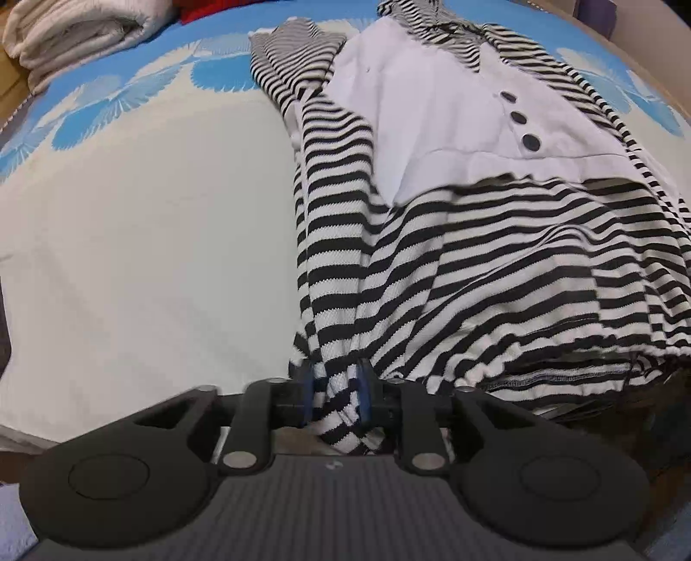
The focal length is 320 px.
camera distance: pixel (492, 47) less than pixel (153, 189)? Yes or no?

no

From the camera, how far is the bed seen at (142, 242), in centimeters? Digits only.

25.3

Please estimate how far the bed seen at (142, 242) lies from pixel (131, 234). Use centimeters. Digits only.

2.2

which one closer to camera, pixel (64, 311) or pixel (206, 63)?

pixel (64, 311)

Distance of pixel (433, 541) from the lens, in centimeters? Digits only.

3.7

the depth at pixel (176, 132), in centimeters? Digits only.

32.8

Pixel (131, 234) — depth, in centimeters? Digits only.

25.9

